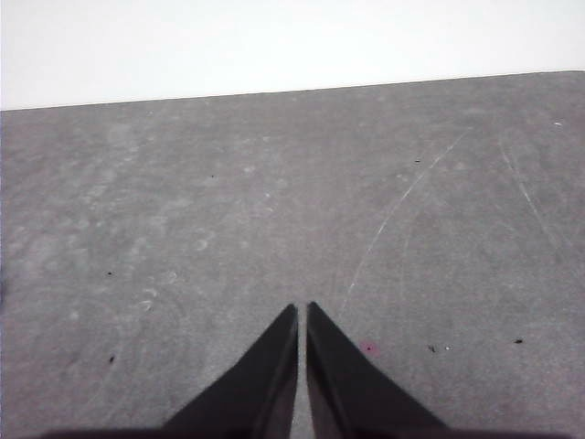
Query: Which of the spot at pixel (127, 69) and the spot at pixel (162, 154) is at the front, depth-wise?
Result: Measured from the camera, the closer of the spot at pixel (127, 69) and the spot at pixel (162, 154) is the spot at pixel (162, 154).
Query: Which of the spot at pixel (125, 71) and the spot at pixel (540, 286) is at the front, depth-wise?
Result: Measured from the camera, the closer of the spot at pixel (125, 71) and the spot at pixel (540, 286) is the spot at pixel (540, 286).
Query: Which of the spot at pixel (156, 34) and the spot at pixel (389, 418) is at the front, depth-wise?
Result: Measured from the camera, the closer of the spot at pixel (156, 34) and the spot at pixel (389, 418) is the spot at pixel (389, 418).
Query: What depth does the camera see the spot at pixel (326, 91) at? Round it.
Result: The z-distance from the camera to the spot at pixel (326, 91) is 27 in.
